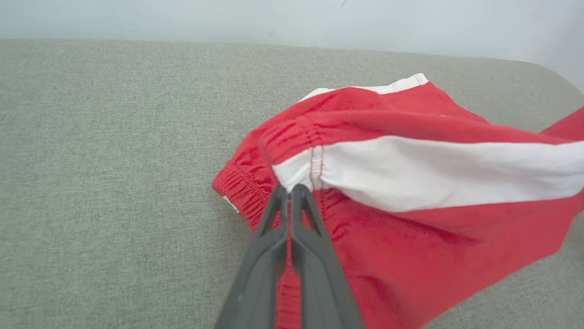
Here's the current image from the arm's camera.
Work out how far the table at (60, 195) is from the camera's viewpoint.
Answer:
Its depth is about 17.3 cm.
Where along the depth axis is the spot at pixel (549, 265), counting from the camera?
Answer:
It's about 22.7 cm away.
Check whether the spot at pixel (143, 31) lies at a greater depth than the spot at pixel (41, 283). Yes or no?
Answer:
Yes.
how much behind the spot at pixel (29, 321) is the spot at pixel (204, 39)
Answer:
The spot at pixel (204, 39) sits 32.4 cm further back.
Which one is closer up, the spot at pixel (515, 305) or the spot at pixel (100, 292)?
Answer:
Looks like the spot at pixel (100, 292).
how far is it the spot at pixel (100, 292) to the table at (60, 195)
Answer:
approx 6.9 cm
